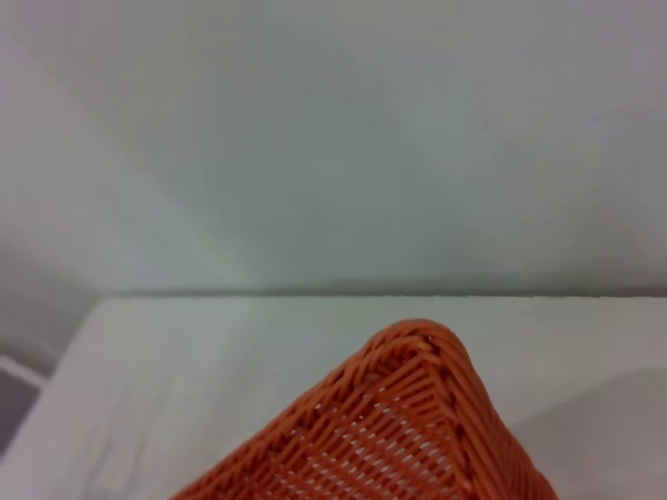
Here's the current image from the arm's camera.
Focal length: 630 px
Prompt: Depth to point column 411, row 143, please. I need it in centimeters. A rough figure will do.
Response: Maybe 36 centimeters.

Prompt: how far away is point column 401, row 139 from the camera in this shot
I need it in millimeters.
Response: About 356 millimeters.

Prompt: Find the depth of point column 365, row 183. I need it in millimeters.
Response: 400 millimeters.

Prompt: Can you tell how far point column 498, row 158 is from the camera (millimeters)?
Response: Approximately 349 millimeters.

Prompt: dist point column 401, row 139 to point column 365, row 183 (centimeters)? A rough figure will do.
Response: approx 5 centimeters

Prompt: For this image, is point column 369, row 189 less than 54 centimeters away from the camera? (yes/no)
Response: yes

